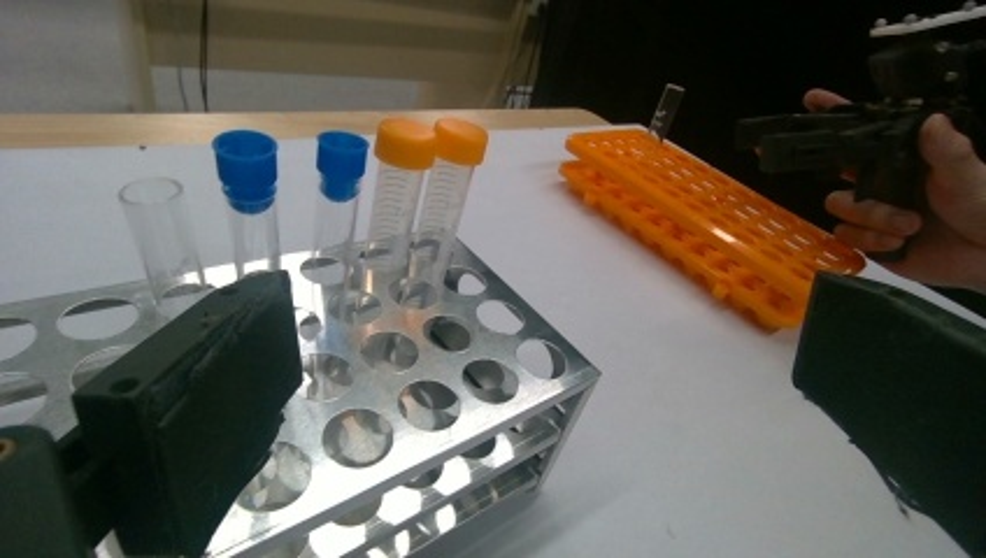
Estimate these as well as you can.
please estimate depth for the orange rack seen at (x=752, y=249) ~0.360 m
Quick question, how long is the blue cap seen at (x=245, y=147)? ~0.023 m
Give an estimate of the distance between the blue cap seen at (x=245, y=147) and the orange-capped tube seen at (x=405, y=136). ~0.049 m
